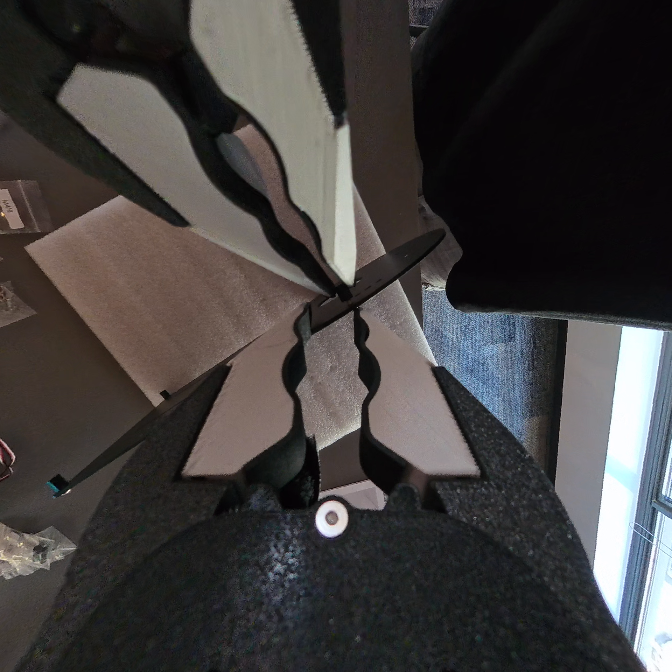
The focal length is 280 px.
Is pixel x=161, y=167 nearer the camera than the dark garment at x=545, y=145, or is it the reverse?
Pixel x=161, y=167

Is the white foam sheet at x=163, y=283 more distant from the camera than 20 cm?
Yep

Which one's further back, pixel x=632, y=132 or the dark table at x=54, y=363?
The dark table at x=54, y=363

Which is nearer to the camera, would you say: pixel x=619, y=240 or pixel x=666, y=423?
Pixel x=619, y=240

